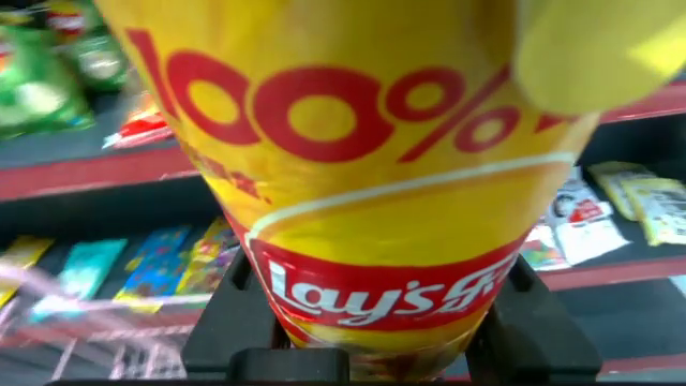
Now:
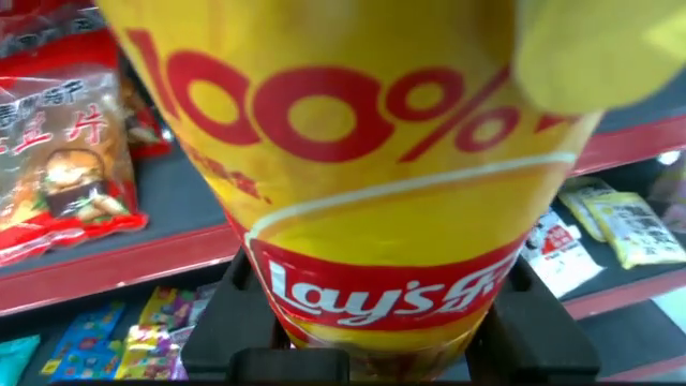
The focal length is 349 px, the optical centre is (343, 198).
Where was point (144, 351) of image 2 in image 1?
[205, 263]
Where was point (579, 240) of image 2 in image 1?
[609, 216]
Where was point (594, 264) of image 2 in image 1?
[620, 237]
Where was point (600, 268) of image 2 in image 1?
[626, 242]
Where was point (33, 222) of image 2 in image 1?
[159, 115]
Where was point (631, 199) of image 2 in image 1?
[671, 186]
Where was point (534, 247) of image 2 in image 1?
[562, 215]
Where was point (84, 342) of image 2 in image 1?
[159, 250]
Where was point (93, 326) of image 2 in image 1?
[167, 238]
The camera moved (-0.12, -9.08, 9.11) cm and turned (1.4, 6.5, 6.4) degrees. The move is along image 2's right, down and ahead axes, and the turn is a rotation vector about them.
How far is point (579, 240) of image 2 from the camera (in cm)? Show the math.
Same point in image 1: (609, 216)
Lens distortion: small
Corrected for the turn = (609, 216) rotated by (-1.4, -6.5, -6.4) degrees = (552, 197)
Parallax in y = 197 - 240 = -43 px
Pixels from centre = 197 - 198 = -1 px
Depth = (focal length * move down - pixels from centre * move ahead) / parallax = (349 * (-9.08) - (-1) * 9.11) / (-43) = (-3168.92 - (-9.11)) / (-43) = -3159.81 / (-43) = 73.5 cm
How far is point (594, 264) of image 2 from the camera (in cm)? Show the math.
Same point in image 1: (620, 237)
Lens distortion: small
Corrected for the turn = (620, 237) rotated by (-1.4, -6.5, -6.4) degrees = (564, 216)
Parallax in y = 216 - 264 = -48 px
Pixels from centre = 216 - 198 = 18 px
Depth = (focal length * move down - pixels from centre * move ahead) / parallax = (349 * (-9.08) - 18 * 9.11) / (-48) = (-3168.92 - 163.98) / (-48) = -3332.9 / (-48) = 69.4 cm
